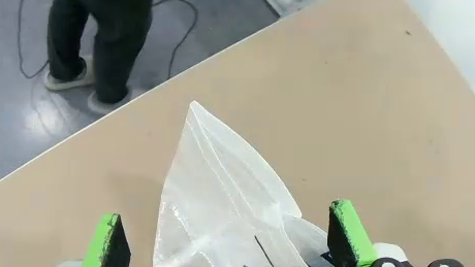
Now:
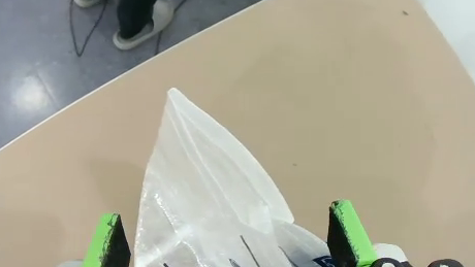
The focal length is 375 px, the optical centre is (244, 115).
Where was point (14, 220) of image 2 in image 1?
[38, 230]
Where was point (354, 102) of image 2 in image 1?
[361, 119]
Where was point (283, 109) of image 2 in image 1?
[293, 127]
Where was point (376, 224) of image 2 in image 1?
[384, 235]
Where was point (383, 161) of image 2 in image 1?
[390, 175]
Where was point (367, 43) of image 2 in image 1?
[371, 63]
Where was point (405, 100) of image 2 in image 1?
[409, 116]
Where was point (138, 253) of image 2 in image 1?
[157, 262]
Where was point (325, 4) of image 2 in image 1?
[331, 27]
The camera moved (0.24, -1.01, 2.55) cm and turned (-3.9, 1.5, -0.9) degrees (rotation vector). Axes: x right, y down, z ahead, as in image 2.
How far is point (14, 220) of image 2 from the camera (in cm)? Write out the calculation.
In image 1: (38, 230)
Lens distortion: too large to triangulate
Depth by eye: about 32.0 cm
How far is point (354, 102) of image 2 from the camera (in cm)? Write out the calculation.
In image 1: (361, 119)
Lens distortion: small
Corrected for the turn = (361, 119) rotated by (3.9, -1.5, 0.9) degrees = (351, 95)
Shift in y = 95 - 102 = -7 px, too small to triangulate
Depth by eye: about 51.7 cm
